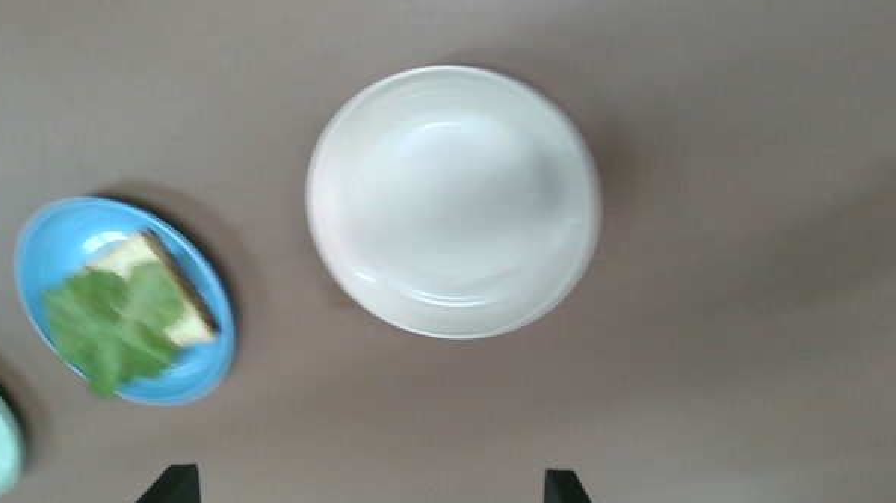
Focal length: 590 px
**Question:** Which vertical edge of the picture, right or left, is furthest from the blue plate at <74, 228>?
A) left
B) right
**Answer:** B)

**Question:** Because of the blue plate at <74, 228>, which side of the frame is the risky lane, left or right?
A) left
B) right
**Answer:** A)

